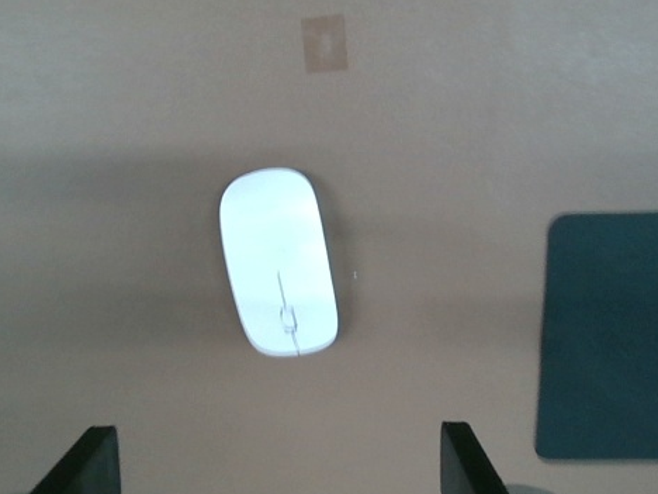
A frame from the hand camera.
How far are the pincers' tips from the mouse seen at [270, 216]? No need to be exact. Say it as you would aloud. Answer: one hundred seventy-one millimetres
